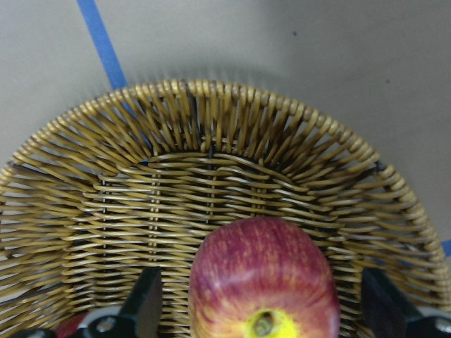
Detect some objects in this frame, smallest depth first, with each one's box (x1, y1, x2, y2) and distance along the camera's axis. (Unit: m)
1. red apple: [189, 218, 340, 338]; 0.147 m
2. blue tape: [77, 0, 128, 89]; 0.189 m
3. brown wicker basket: [0, 80, 451, 337]; 0.198 m

